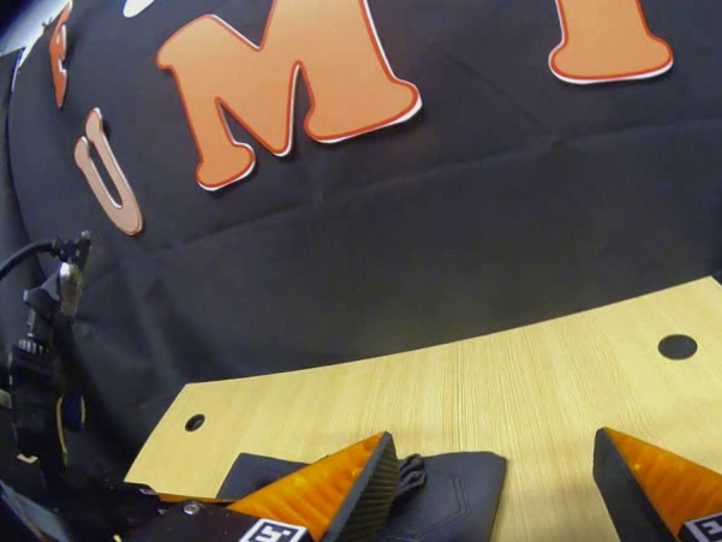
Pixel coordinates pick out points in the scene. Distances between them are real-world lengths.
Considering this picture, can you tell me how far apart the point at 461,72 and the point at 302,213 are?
0.295 meters

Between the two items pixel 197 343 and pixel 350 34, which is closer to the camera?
pixel 350 34

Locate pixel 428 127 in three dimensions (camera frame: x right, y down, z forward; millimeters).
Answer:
(70, -191, 419)

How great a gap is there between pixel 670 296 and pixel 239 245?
70.4 cm

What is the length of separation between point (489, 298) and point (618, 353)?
8.28 inches

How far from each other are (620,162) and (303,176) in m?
0.413

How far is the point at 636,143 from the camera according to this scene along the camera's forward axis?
1.184ft

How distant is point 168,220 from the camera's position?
633 millimetres

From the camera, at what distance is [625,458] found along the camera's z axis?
0.303 feet

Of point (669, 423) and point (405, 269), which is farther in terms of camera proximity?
point (405, 269)

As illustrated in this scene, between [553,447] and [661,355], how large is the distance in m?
0.208

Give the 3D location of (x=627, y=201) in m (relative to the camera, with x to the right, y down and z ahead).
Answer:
(0.343, -0.110, 0.407)

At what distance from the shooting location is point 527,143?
0.401 meters

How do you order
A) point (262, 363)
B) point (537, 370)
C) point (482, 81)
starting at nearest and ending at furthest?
point (482, 81), point (537, 370), point (262, 363)

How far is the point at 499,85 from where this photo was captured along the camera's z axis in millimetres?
370

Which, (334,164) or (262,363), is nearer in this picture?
(334,164)

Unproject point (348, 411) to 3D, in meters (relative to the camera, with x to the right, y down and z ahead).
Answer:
(-0.030, 0.240, 0.555)

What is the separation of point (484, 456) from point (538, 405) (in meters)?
0.105

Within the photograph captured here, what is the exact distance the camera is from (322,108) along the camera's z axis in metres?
0.435

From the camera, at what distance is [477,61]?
360 millimetres

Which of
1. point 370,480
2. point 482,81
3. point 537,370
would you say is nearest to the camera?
point 370,480

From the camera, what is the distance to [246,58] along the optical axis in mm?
424

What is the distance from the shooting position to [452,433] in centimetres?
42.7
